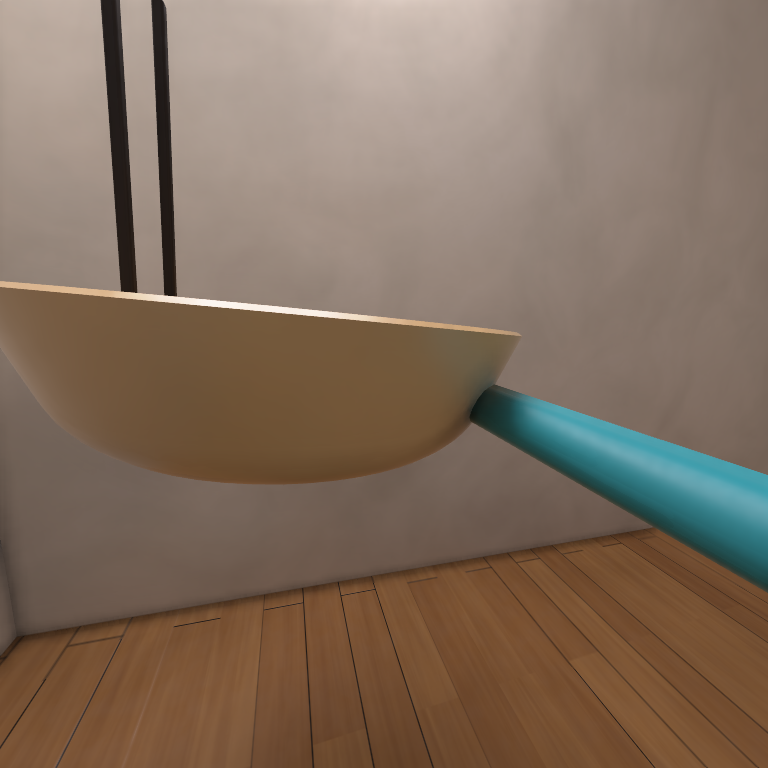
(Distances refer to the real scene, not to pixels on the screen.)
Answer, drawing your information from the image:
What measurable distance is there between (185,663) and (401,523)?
0.687 m

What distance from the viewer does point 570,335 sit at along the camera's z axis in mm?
1145

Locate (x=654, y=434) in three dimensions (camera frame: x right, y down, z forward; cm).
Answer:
(125.0, 23.3, 141.4)

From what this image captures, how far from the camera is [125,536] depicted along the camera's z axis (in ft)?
2.734

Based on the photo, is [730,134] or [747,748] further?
[730,134]

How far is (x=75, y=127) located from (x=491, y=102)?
1.021m

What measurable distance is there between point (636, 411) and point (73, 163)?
1.988 m

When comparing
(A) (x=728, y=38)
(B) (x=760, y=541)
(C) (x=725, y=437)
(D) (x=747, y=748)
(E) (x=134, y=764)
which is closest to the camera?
(B) (x=760, y=541)

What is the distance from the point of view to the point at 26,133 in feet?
2.034

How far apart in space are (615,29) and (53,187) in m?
1.598

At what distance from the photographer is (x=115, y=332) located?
0.460 feet

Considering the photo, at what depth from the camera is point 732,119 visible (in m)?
1.159

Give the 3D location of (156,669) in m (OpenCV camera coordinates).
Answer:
(-0.571, 0.717, 0.769)

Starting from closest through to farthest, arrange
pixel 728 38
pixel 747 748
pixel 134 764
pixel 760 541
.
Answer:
pixel 760 541, pixel 134 764, pixel 747 748, pixel 728 38

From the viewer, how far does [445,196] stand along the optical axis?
35.36 inches

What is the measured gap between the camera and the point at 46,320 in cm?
14.5

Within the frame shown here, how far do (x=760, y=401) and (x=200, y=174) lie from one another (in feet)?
8.687

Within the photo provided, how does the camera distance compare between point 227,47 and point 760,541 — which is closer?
point 760,541

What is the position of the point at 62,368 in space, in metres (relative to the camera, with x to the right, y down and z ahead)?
(-0.168, -0.008, 0.159)

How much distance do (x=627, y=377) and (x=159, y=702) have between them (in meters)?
1.811

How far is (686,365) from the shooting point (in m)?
1.379

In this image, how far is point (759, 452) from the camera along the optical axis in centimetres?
172.4
